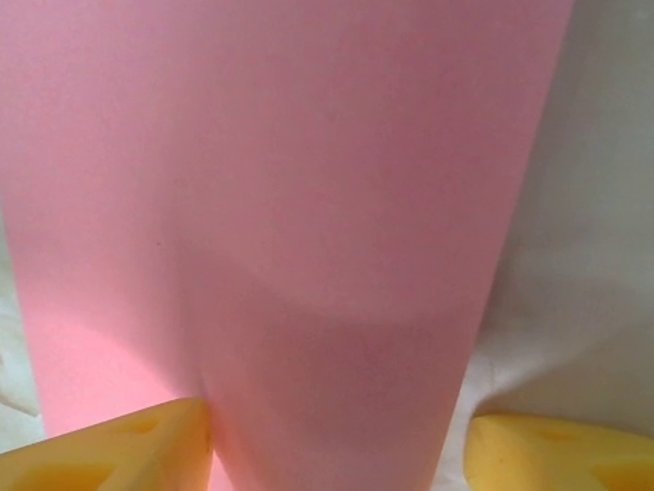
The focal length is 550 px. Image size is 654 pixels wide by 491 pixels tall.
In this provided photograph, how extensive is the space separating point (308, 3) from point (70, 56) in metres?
0.04

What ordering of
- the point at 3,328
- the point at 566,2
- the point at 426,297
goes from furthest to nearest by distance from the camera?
the point at 3,328, the point at 426,297, the point at 566,2

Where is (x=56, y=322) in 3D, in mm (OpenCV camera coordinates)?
(-51, 14, 106)

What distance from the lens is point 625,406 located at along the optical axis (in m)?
0.07

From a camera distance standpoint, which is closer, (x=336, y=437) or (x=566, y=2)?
(x=566, y=2)

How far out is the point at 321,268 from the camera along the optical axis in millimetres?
79

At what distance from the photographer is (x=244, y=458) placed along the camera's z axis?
0.10 meters

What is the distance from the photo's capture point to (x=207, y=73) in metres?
0.07

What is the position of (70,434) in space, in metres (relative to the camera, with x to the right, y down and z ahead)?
(-0.036, 0.026, 0.079)

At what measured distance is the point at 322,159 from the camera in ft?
0.23

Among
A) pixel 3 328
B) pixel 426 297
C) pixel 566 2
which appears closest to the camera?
pixel 566 2

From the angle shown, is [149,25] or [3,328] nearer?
[149,25]

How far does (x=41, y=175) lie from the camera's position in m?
0.09

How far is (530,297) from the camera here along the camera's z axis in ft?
0.24

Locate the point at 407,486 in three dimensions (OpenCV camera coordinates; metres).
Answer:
(0.014, 0.042, 0.097)

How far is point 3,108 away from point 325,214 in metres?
0.05

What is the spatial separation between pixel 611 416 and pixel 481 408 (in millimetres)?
18

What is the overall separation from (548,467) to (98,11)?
3.23 inches

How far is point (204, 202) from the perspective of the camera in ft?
0.27

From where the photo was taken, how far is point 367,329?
0.268 feet

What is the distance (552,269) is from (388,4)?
3.8 cm

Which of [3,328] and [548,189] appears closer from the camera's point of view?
[548,189]

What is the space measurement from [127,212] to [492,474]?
0.07 meters
